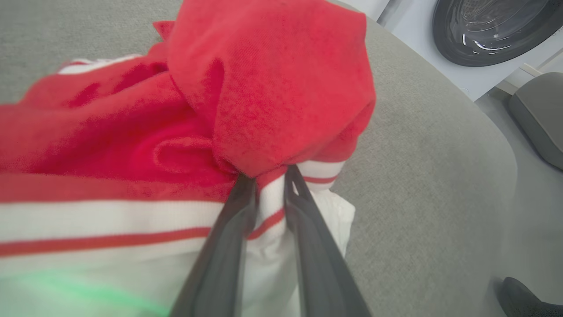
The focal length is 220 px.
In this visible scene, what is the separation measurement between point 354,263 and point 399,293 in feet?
0.122

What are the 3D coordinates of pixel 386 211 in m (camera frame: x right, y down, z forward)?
(0.080, 0.045, 0.161)

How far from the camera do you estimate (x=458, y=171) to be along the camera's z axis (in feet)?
0.739

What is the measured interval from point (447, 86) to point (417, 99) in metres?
0.109

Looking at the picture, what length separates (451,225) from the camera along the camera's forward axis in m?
0.181

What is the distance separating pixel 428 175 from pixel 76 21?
33.3 cm

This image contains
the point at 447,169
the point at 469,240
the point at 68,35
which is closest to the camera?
the point at 68,35

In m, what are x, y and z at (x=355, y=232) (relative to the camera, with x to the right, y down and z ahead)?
(0.050, 0.054, 0.142)

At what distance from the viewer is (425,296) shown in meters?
0.141

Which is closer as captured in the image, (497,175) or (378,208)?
(378,208)

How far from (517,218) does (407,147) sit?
16.9 cm

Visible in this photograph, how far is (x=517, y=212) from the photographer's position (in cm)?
23.2

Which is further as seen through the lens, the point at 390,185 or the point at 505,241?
the point at 505,241

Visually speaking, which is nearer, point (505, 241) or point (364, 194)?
point (364, 194)

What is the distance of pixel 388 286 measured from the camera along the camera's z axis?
0.439 feet

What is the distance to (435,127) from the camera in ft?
0.820

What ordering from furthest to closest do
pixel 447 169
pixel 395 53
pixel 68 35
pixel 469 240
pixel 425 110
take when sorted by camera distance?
pixel 395 53
pixel 425 110
pixel 447 169
pixel 469 240
pixel 68 35

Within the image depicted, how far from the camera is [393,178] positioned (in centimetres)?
18.0

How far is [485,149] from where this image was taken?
0.884ft

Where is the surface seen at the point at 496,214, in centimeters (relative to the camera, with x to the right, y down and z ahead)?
(22.6, 6.6, 21.4)

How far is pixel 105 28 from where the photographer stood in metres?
0.168

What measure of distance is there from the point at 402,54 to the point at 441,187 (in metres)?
0.240

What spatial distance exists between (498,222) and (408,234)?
138 mm
